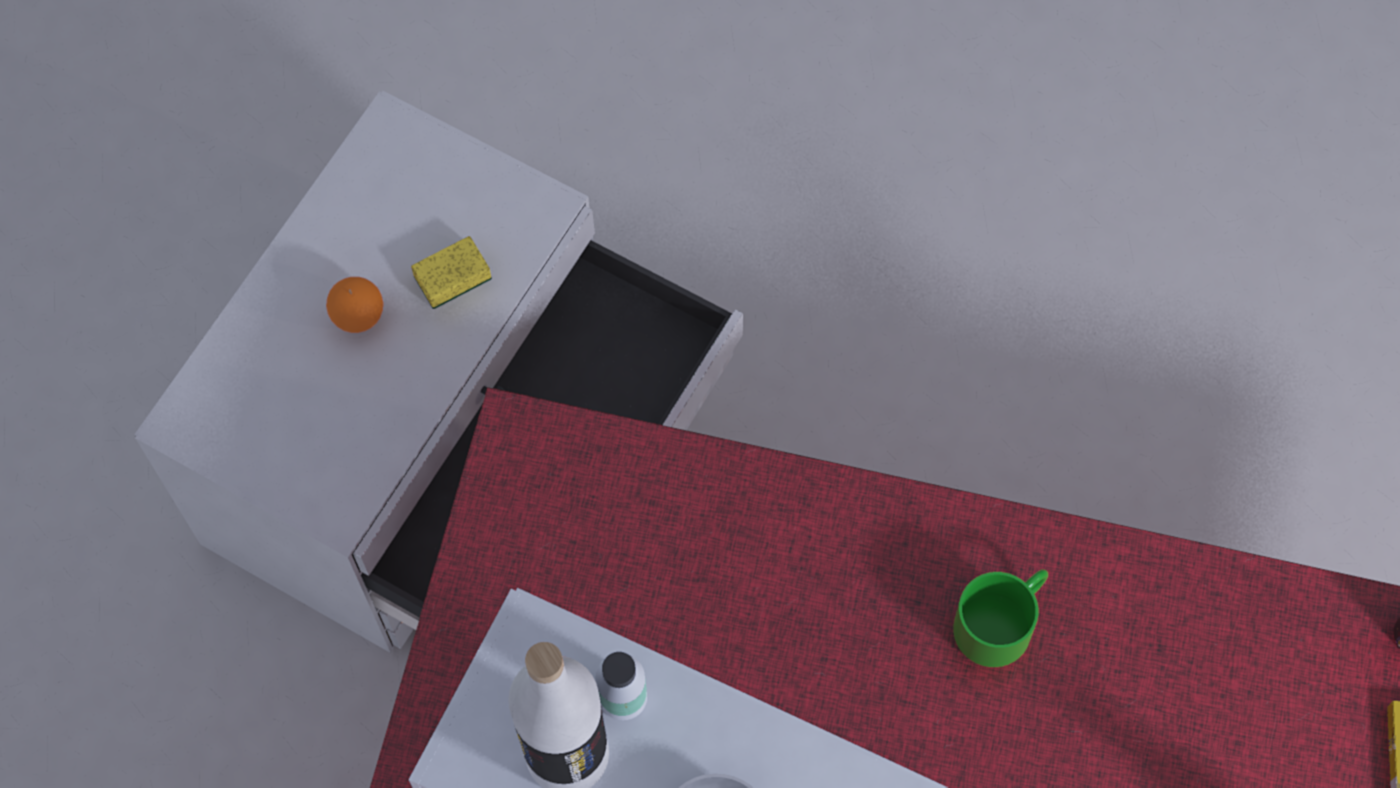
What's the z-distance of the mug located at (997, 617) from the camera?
Approximately 2.77 metres.
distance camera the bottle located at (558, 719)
Approximately 2.03 metres.
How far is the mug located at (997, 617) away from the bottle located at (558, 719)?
Approximately 0.87 metres.
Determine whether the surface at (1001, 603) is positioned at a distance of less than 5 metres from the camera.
Yes.
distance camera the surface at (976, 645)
Approximately 2.70 metres.
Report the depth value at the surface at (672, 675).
Approximately 2.26 metres.
